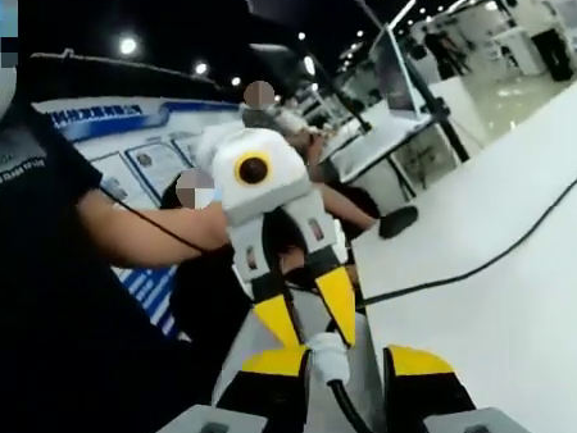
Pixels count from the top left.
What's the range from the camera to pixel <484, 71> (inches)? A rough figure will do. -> 139
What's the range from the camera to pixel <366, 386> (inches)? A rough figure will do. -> 12
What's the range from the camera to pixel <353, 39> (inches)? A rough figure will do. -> 172
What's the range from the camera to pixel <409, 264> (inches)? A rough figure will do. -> 17
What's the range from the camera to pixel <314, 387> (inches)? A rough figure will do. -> 11
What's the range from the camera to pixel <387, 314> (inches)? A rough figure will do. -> 15
